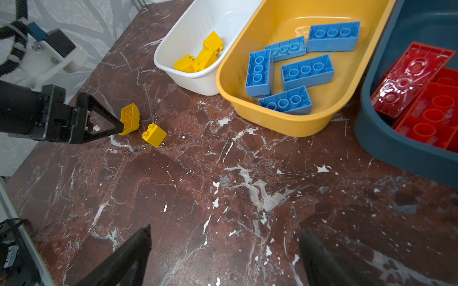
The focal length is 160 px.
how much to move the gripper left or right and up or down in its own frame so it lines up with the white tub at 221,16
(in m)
0.003 metres right, then 0.169 metres up.

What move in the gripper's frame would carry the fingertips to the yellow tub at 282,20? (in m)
0.114 metres right, then 0.144 metres up, then 0.300 metres forward.

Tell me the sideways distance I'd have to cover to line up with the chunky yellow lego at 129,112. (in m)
0.193 metres left.

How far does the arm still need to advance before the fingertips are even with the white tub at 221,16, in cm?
41.3 centimetres.

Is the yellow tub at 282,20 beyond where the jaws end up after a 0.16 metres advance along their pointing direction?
Yes.

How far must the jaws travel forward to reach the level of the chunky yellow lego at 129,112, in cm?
27.3 centimetres.

